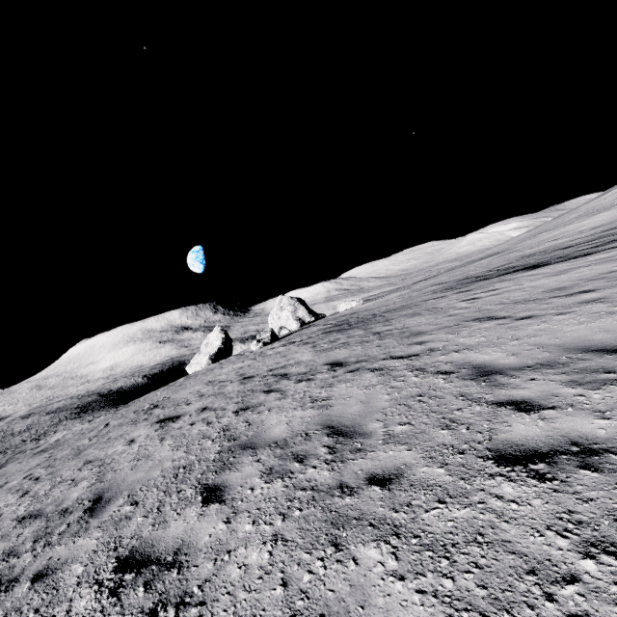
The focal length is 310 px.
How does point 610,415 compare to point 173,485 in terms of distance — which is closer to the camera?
point 610,415

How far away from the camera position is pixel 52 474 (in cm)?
782

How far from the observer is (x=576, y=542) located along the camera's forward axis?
209 cm

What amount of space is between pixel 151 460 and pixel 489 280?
50.5 ft

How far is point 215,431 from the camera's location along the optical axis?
6.55 metres

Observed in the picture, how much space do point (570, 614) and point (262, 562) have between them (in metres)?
2.21

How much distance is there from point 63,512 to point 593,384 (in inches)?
321

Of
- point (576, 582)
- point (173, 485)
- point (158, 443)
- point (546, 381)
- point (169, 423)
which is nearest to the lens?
point (576, 582)

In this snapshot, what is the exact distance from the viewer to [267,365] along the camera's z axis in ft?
42.0

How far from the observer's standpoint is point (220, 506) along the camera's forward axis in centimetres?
378

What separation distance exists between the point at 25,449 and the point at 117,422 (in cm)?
795

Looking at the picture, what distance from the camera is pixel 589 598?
178 centimetres

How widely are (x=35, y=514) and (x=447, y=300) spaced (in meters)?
13.7

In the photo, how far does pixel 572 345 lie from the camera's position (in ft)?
16.3

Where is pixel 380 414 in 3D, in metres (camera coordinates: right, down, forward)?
(1.11, 1.63, 4.77)

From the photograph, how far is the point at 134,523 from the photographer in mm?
4055

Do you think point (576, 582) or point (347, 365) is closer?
point (576, 582)

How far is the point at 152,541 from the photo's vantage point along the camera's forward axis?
11.6ft

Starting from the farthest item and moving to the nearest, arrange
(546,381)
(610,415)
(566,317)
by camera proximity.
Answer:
(566,317) → (546,381) → (610,415)

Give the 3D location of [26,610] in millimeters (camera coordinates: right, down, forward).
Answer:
(-2858, 3063, 3127)

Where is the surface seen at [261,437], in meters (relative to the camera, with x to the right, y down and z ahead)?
(-0.82, 2.27, 5.44)

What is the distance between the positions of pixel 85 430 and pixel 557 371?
17699mm

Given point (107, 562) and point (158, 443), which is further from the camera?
point (158, 443)
